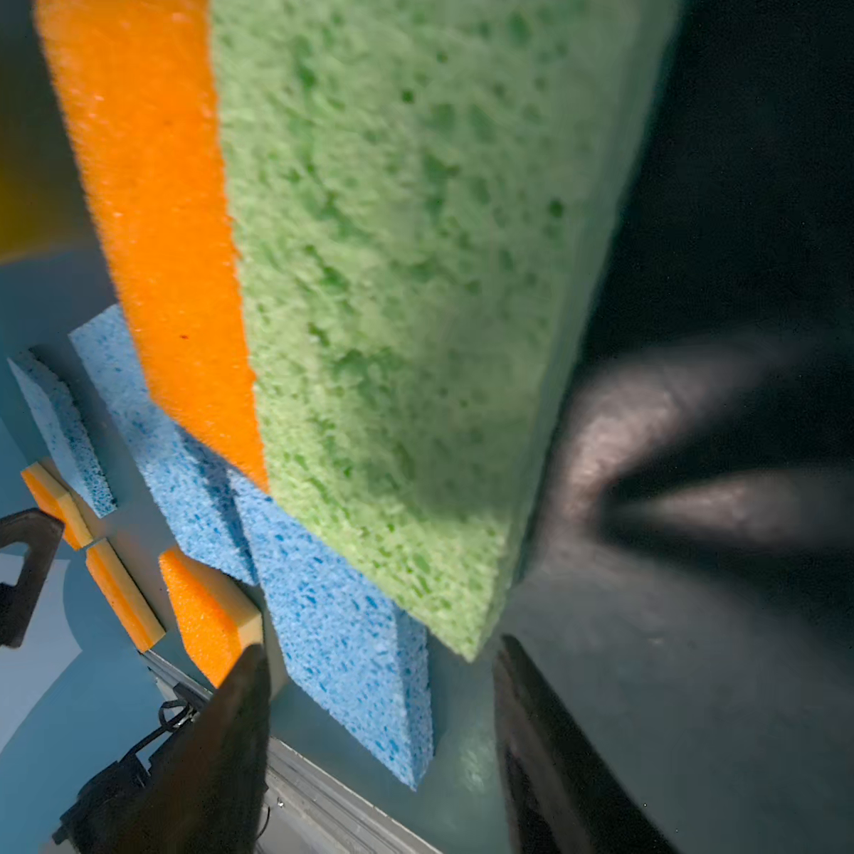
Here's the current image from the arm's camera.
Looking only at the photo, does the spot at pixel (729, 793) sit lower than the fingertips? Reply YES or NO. YES
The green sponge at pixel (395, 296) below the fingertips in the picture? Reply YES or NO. NO
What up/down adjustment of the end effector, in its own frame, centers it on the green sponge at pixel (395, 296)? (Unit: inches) 2.6 in up
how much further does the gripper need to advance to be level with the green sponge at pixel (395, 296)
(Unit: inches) 0.6 in
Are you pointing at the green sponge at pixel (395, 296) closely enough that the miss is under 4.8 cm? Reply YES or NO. NO
